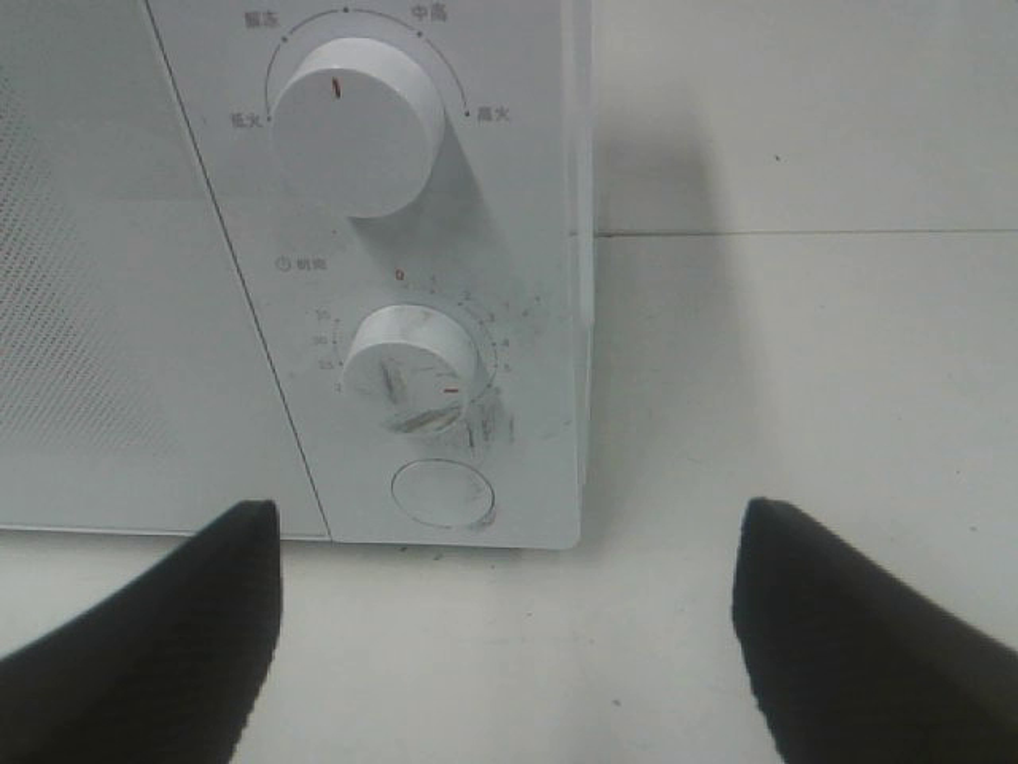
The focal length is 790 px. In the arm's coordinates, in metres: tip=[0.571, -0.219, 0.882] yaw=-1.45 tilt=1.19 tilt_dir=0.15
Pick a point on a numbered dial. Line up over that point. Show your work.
Numbered dial: at (358, 115)
Going straight down, the gripper lands: below the picture
Gap right in the picture ≈ -0.031 m
Gap up in the picture ≈ 0.095 m
Picture right, in the arm's axes = (cos(yaw), sin(yaw)) = (cos(-1.45), sin(-1.45)) = (0.121, -0.993)
Picture up, in the arm's axes = (-sin(yaw), cos(yaw)) = (0.993, 0.121)
Move = gap right · picture right + gap up · picture up = -0.031 · (0.121, -0.993) + 0.095 · (0.993, 0.121) = (0.091, 0.042) m
Target = tip + move = (0.571, -0.219) + (0.091, 0.042) = (0.662, -0.177) m
Distance to move = √(0.091² + 0.042²) = 0.100 m
Lined up to begin with (within 0.02 m)? 0.100 ≥ 0.02, so no
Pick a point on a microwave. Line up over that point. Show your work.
Microwave: at (298, 222)
Going straight down, the gripper lands: below the picture
Gap right in the picture ≈ -0.056 m
Gap up in the picture ≈ 0.113 m
Picture right, in the arm's axes = (cos(yaw), sin(yaw)) = (cos(-1.45), sin(-1.45)) = (0.121, -0.993)
Picture up, in the arm's axes = (-sin(yaw), cos(yaw)) = (0.993, 0.121)
Move = gap right · picture right + gap up · picture up = -0.056 · (0.121, -0.993) + 0.113 · (0.993, 0.121) = (0.105, 0.069) m
Target = tip + move = (0.571, -0.219) + (0.105, 0.069) = (0.676, -0.150) m
Distance to move = √(0.105² + 0.069²) = 0.126 m
Lined up to begin with (within 0.02 m)? 0.126 ≥ 0.02, so no
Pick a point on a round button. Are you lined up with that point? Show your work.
Round button: at (442, 494)
Going straight down, the gripper lands: below the picture
Gap right in the picture ≈ -0.027 m
Gap up in the picture ≈ 0.101 m
Picture right, in the arm's axes = (cos(yaw), sin(yaw)) = (cos(-1.45), sin(-1.45)) = (0.121, -0.993)
Picture up, in the arm's axes = (-sin(yaw), cos(yaw)) = (0.993, 0.121)
Move = gap right · picture right + gap up · picture up = -0.027 · (0.121, -0.993) + 0.101 · (0.993, 0.121) = (0.097, 0.039) m
Target = tip + move = (0.571, -0.219) + (0.097, 0.039) = (0.668, -0.180) m
Distance to move = √(0.097² + 0.039²) = 0.105 m
Lined up (within 0.02 m)? 0.105 ≥ 0.02, so no
